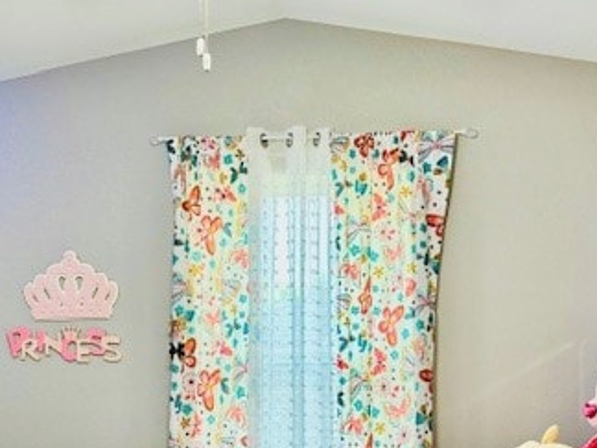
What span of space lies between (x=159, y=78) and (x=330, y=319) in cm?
124

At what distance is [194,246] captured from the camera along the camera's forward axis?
3.05 meters

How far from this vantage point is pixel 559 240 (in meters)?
3.00

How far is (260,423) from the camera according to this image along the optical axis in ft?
9.68

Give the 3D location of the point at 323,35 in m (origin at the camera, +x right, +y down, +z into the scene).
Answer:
(0.11, -0.76, 3.17)

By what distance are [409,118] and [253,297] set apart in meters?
0.97

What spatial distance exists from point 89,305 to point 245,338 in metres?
0.68

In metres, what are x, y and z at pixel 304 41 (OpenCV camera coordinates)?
(0.03, -0.74, 3.18)

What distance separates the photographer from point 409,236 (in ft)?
9.73

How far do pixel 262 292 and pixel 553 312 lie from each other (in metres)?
1.18

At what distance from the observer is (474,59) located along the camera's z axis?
3.10 meters

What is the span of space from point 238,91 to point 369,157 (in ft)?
2.04

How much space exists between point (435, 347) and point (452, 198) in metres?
0.61

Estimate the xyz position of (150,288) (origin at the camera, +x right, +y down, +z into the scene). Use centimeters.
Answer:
(-62, 27, 312)

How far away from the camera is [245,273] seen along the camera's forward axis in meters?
3.02

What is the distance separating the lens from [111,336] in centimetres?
309

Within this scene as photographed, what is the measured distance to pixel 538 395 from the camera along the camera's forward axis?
9.60 feet

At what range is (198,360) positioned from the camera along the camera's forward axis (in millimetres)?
2984
